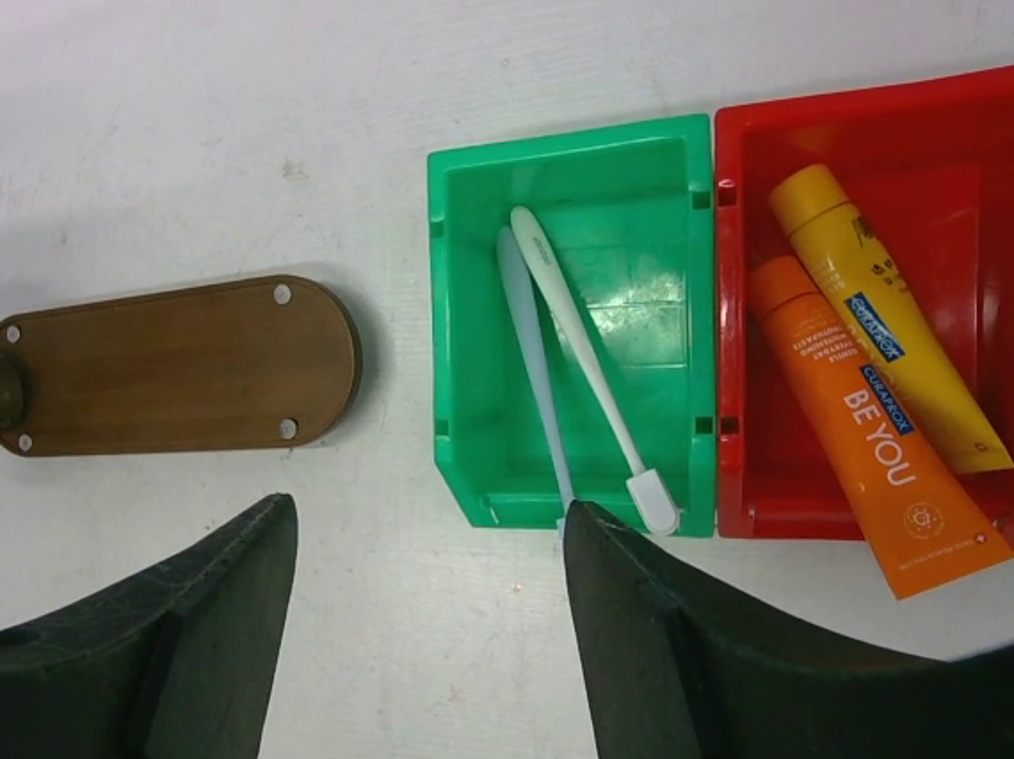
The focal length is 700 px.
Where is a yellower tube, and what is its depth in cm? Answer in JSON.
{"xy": [842, 253], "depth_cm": 29.6}
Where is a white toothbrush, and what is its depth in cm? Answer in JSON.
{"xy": [648, 489], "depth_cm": 30.0}
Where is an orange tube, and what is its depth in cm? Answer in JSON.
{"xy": [925, 528], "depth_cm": 27.0}
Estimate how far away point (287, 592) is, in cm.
14.3
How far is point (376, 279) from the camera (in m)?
0.411
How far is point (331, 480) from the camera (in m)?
0.430
